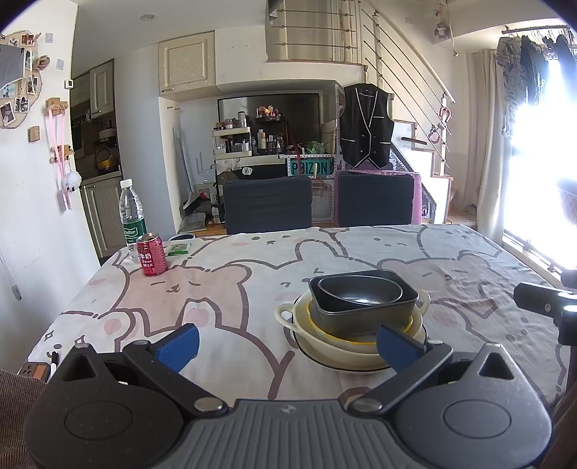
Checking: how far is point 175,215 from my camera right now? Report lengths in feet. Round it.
8
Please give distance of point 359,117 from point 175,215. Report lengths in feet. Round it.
6
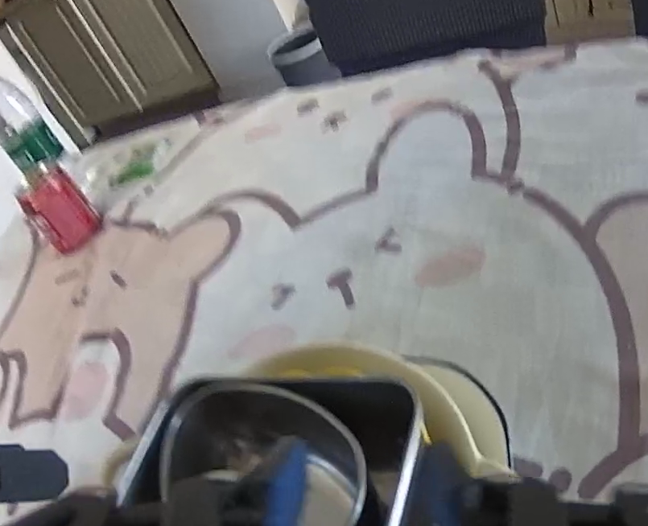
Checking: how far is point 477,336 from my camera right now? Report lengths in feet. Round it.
1
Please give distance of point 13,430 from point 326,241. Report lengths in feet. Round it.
1
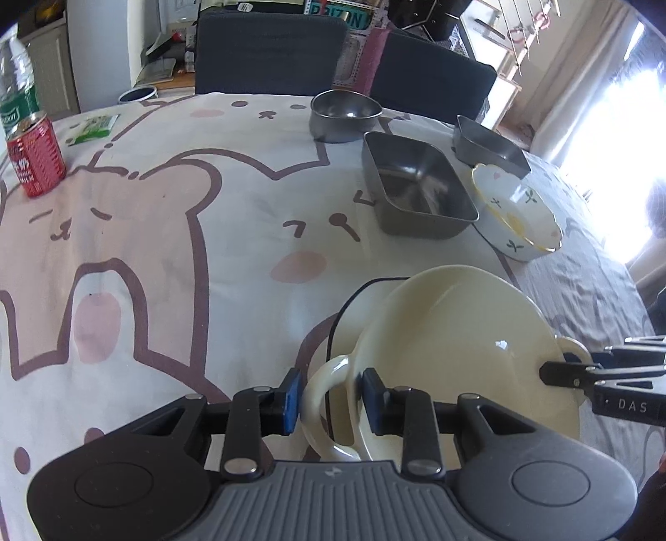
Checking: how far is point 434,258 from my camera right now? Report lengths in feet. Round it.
1
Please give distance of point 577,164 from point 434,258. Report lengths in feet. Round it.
10
